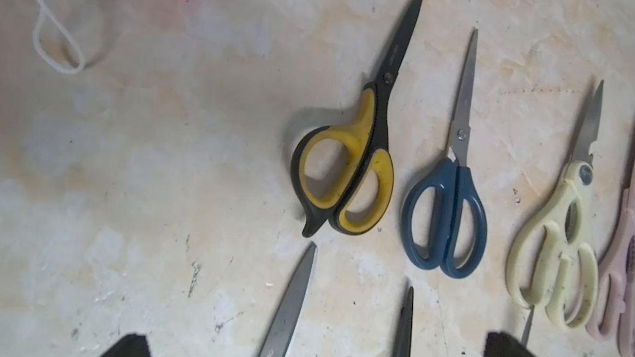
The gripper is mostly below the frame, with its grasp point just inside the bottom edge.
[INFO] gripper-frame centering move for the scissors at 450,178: right 3.3 in; down 1.3 in
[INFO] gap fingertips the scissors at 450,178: 6.6 in
